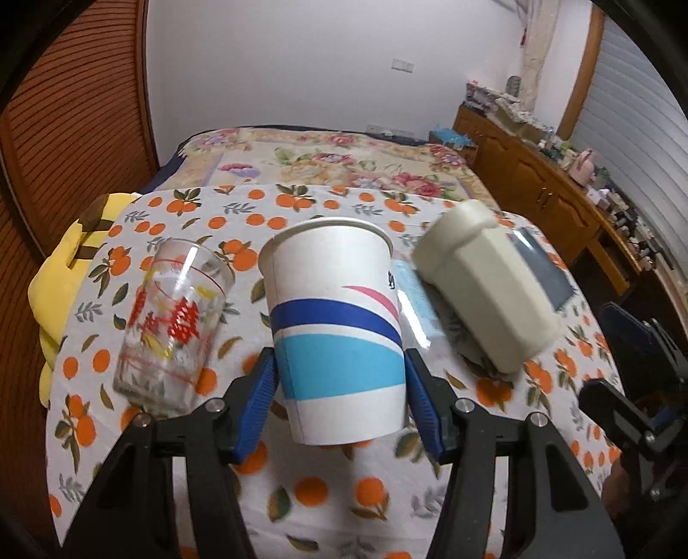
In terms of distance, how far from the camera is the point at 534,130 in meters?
1.163

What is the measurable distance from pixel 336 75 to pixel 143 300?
2.003 meters

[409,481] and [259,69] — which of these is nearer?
[409,481]

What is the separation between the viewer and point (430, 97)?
1.642 metres

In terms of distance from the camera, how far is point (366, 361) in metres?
0.089

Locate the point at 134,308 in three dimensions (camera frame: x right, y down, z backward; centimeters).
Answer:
(-12.5, 1.4, -12.4)

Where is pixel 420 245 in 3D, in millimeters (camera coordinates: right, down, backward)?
(65, -34, -209)

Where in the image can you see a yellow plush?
[56,284]

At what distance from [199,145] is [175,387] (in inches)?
44.32

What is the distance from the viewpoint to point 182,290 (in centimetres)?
13.5

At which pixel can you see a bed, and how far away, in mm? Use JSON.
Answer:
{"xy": [336, 164], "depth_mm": 933}

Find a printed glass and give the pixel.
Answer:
[172,331]

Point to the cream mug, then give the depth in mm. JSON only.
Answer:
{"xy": [486, 284], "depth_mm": 175}

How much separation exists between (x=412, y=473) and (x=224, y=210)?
30.4cm

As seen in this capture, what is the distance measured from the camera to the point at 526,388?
0.191 m

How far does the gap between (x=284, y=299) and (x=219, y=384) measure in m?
0.105

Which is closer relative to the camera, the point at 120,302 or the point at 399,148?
the point at 120,302

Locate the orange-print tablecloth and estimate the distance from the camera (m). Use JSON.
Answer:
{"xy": [327, 495], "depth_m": 0.125}

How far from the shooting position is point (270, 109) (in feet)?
5.163

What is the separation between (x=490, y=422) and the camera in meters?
0.064

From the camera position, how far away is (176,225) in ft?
0.796

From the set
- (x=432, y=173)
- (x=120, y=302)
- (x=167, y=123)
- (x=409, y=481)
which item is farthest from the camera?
(x=167, y=123)

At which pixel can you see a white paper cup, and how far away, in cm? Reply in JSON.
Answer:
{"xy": [336, 331], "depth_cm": 9.1}
